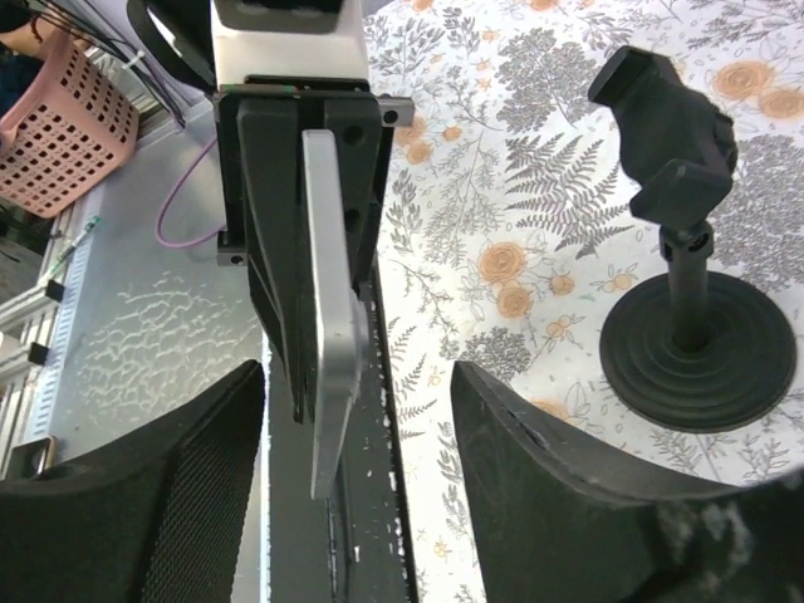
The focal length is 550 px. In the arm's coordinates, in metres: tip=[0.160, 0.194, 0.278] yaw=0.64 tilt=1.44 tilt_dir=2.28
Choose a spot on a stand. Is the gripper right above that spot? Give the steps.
Stand: pixel (699, 346)
Spot straight below the gripper: (561, 524)
Offset right in the image ≈ 0.107 m
Offset up in the image ≈ 0.094 m
Image right, in the arm's axes = (cos(yaw), sin(yaw)) = (cos(0.64), sin(0.64)) = (0.802, 0.597)
Image up, in the arm's axes = (-sin(yaw), cos(yaw)) = (-0.597, 0.802)
Move = offset right × image right + offset up × image up = 0.107 × (0.802, 0.597) + 0.094 × (-0.597, 0.802) = (0.030, 0.139) m
Goal = tip + move = (0.160, 0.194) + (0.030, 0.139) = (0.190, 0.333) m
Distance to move = √(0.030² + 0.139²) = 0.142 m
Lined up (within 0.02 m)? 0.142 ≥ 0.02, so no
